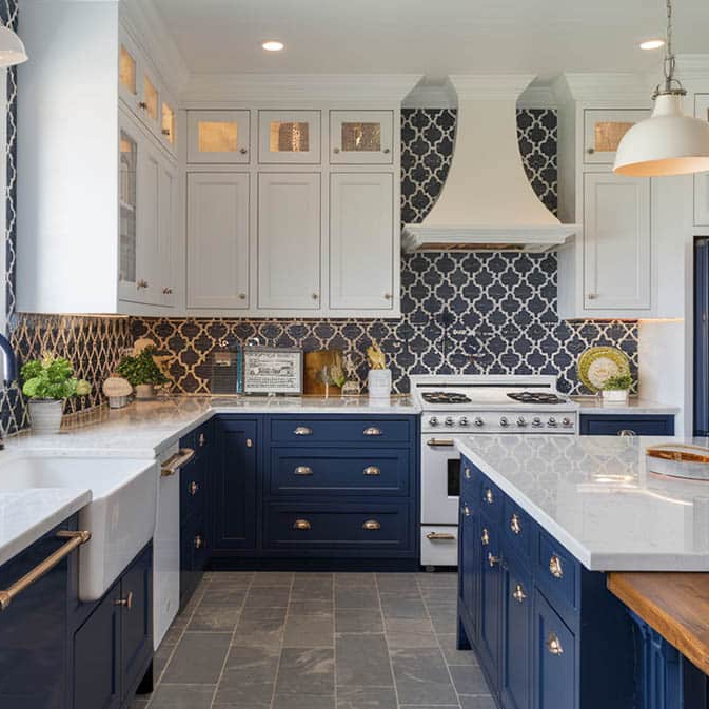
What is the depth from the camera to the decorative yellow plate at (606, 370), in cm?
453.1
